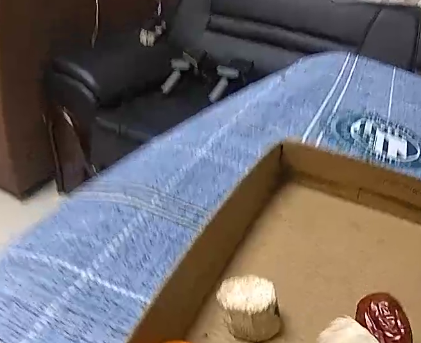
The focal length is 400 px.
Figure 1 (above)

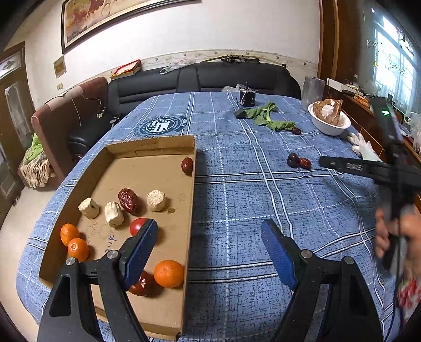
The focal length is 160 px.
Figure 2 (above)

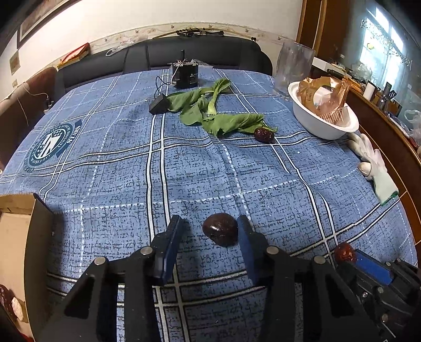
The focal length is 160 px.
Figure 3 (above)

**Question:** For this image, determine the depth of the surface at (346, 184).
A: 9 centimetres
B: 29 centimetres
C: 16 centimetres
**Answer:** C: 16 centimetres

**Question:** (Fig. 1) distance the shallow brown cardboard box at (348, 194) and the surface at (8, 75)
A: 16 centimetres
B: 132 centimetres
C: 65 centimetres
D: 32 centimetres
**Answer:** B: 132 centimetres

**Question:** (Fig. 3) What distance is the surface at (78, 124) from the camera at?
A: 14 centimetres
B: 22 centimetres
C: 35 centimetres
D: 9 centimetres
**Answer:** B: 22 centimetres

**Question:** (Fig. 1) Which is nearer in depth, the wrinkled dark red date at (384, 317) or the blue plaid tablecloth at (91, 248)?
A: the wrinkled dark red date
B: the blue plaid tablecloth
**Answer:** A: the wrinkled dark red date

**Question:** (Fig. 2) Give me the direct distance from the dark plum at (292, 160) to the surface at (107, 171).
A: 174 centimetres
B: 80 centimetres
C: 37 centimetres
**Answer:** C: 37 centimetres

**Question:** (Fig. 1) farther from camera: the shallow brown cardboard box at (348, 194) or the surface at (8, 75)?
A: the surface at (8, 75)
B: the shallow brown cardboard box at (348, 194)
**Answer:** A: the surface at (8, 75)

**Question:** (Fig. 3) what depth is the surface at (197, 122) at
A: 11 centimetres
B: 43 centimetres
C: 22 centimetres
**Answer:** C: 22 centimetres

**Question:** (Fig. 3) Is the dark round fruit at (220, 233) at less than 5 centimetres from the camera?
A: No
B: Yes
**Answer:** A: No

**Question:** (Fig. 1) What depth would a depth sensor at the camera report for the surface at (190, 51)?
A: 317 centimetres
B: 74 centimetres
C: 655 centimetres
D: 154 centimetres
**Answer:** D: 154 centimetres

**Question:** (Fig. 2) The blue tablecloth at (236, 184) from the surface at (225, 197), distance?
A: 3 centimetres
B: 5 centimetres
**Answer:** A: 3 centimetres

